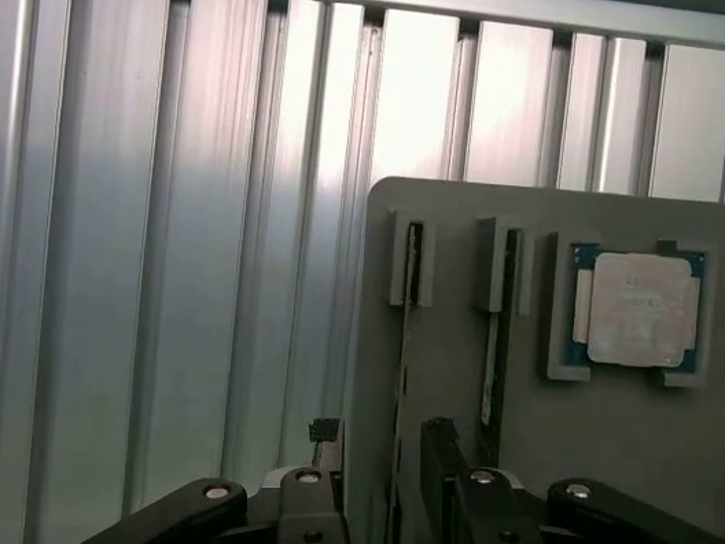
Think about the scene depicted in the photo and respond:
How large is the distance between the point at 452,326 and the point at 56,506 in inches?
7.03

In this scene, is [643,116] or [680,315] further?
[643,116]

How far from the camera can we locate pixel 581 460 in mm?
220

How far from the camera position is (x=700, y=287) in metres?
0.210

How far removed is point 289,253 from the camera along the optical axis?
0.732 feet

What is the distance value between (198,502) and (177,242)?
145 mm

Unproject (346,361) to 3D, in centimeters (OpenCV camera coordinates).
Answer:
(-0.7, 3.7, 22.5)

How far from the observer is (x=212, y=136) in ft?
0.724

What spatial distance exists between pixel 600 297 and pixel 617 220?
36 millimetres

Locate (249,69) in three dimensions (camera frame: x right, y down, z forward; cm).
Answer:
(-4.7, -8.4, 22.1)

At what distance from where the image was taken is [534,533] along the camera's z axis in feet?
0.278

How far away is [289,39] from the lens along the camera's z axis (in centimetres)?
22.2

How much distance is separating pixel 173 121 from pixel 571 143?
0.166 meters

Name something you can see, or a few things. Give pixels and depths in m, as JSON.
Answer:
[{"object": "square silver processor chip", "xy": [637, 311], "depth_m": 0.207}, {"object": "ram", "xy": [401, 345], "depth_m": 0.208}, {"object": "grey fixture tray", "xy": [466, 221], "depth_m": 0.217}]

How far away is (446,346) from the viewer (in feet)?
0.709

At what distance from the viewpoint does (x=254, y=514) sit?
0.327ft
